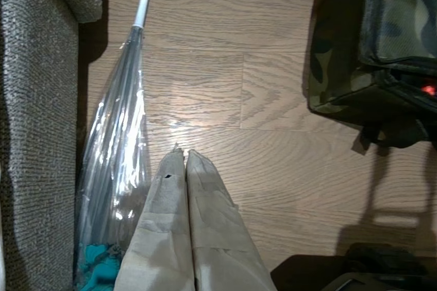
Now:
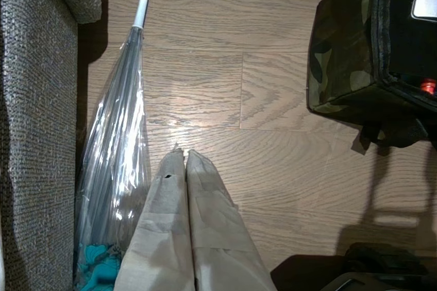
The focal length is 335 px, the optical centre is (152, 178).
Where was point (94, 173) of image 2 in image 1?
[94, 172]
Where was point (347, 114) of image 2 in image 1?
[347, 114]
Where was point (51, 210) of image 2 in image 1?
[52, 210]
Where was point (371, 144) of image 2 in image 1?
[371, 145]
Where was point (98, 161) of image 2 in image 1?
[98, 161]
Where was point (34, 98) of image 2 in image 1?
[34, 97]
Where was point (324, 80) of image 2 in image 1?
[324, 80]
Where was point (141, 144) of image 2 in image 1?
[142, 144]
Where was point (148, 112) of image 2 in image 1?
[148, 112]
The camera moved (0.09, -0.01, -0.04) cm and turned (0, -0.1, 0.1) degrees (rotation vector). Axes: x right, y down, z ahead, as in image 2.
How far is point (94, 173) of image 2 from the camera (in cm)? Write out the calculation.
Same point in image 1: (94, 172)
Lens distortion: small
Without the rotation = (94, 172) rotated by (0, 0.1, -0.1) degrees = (95, 172)
Parallax in x = 95 - 94 = 1 px, too small to triangulate
Depth ≈ 52.3 cm
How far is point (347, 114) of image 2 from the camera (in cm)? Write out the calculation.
Same point in image 1: (347, 114)
Lens distortion: small
Without the rotation = (347, 114) rotated by (0, 0.1, -0.1) degrees = (348, 114)
Parallax in x = 348 - 347 = 1 px, too small to triangulate
Depth ≈ 52.6 cm
